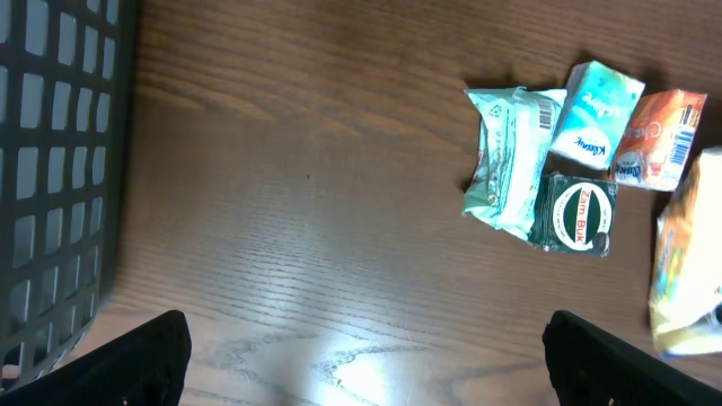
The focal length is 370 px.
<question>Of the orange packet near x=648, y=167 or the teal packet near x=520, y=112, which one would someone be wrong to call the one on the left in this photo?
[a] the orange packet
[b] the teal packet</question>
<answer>a</answer>
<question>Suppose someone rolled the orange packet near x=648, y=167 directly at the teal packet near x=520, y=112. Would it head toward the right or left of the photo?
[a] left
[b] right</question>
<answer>a</answer>
